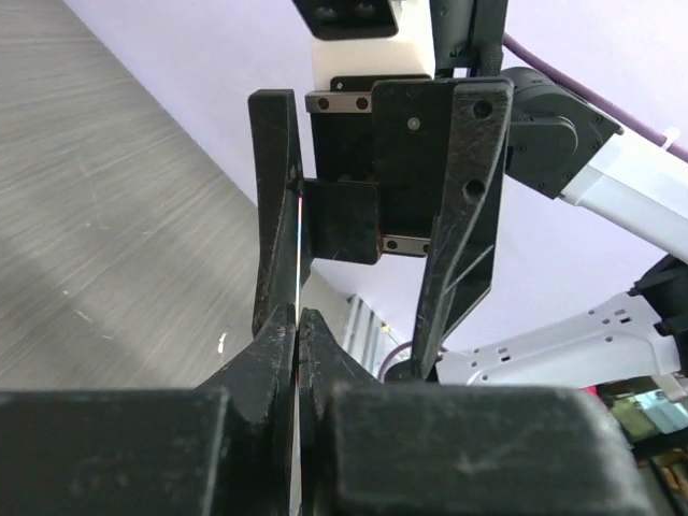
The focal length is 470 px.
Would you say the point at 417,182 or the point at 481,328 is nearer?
the point at 417,182

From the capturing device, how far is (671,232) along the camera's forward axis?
344 millimetres

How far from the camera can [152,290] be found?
0.45m

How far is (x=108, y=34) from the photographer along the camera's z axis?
65.8cm

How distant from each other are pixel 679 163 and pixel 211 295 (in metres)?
0.43

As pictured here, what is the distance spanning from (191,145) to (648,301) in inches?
23.22

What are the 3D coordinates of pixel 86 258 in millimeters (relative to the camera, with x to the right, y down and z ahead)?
(-237, 0, 407)

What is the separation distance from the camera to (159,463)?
30 mm

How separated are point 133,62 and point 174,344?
18.55 inches

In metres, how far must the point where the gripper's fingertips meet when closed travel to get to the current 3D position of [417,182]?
0.11

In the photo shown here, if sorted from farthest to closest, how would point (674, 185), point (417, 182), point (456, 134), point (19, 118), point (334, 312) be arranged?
point (334, 312), point (19, 118), point (674, 185), point (417, 182), point (456, 134)

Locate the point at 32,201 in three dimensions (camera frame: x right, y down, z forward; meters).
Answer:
(-0.282, -0.051, 0.395)

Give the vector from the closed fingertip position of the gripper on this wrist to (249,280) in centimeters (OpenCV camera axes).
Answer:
(-10.6, 1.0, 44.4)

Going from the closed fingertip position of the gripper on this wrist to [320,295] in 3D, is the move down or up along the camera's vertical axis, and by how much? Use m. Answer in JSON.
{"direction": "down", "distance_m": 0.038}

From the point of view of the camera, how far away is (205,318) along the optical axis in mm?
485

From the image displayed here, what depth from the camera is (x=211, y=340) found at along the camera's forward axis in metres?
0.47

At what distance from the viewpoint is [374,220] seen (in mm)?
245

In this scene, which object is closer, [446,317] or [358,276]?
[446,317]

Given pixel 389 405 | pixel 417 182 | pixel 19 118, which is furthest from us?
pixel 19 118

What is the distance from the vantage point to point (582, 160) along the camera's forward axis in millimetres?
301

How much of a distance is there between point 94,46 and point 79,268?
399mm

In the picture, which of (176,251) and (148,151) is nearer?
(176,251)

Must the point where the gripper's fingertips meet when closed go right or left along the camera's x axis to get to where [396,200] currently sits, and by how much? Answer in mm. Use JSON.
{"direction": "right", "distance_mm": 42}

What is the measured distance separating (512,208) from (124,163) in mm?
535

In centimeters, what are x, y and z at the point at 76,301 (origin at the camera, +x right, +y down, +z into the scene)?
(-22.7, 3.7, 37.4)

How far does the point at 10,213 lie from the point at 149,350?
168 millimetres

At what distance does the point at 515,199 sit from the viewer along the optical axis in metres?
0.70
